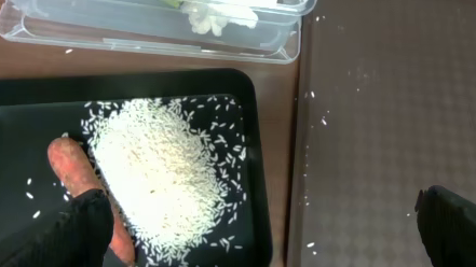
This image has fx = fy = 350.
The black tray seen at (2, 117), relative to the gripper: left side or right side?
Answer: left
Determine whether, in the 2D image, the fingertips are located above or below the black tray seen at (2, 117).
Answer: below
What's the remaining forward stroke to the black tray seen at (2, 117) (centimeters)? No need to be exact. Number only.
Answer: 21
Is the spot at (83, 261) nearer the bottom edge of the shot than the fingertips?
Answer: yes
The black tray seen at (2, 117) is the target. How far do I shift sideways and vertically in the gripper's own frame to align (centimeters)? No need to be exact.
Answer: left 25; down 11
